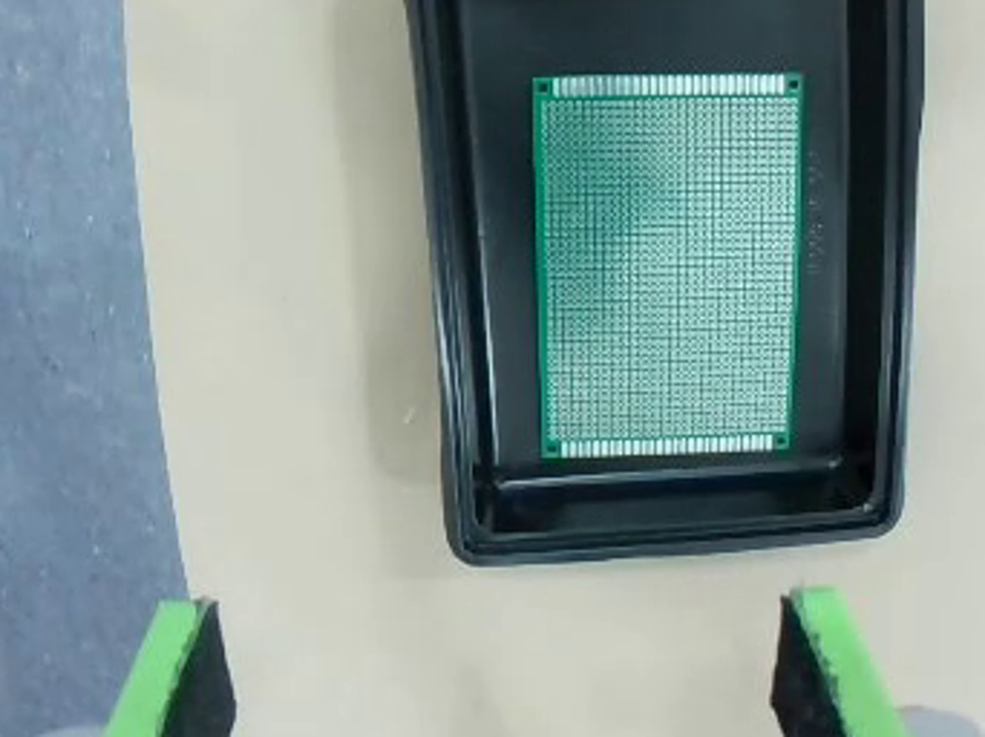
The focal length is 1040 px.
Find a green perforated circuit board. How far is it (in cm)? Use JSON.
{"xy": [663, 171], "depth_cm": 30.1}
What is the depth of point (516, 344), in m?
0.318
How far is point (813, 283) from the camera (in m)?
0.309
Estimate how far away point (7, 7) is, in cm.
112.4
